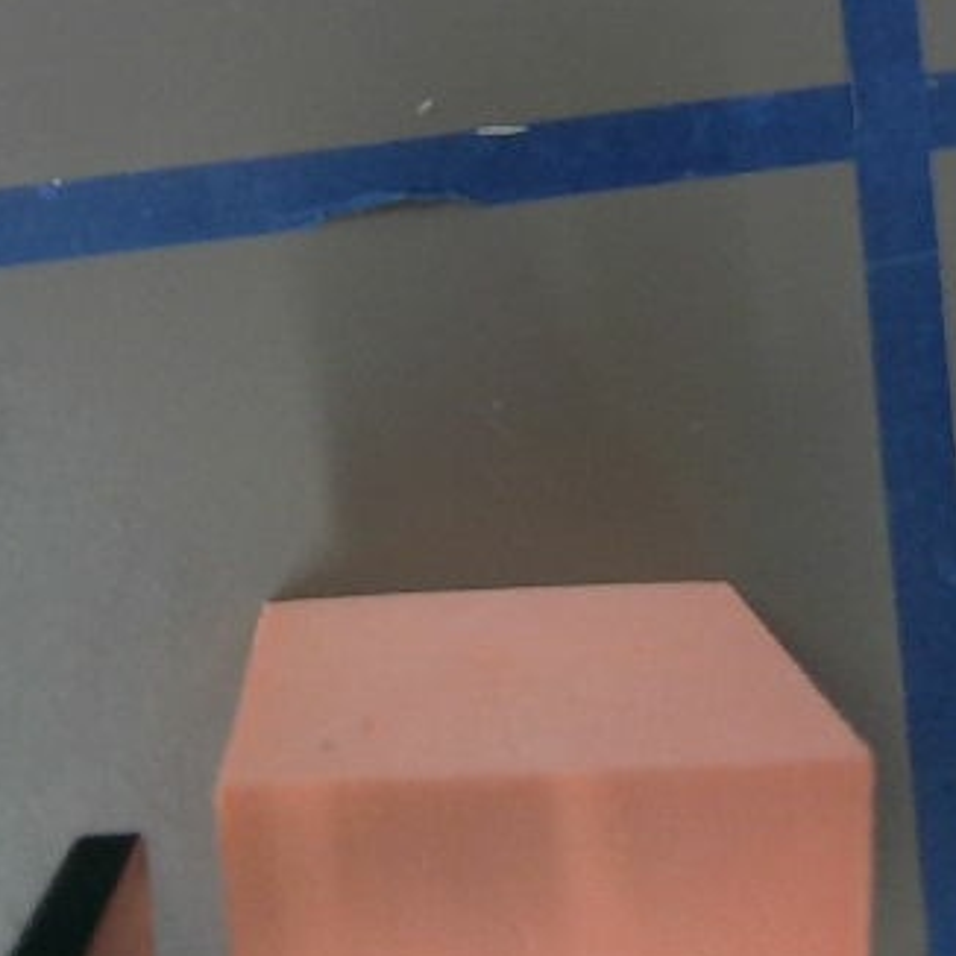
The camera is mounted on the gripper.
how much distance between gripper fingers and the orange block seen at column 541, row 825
Around 40 millimeters to the orange block seen at column 541, row 825.
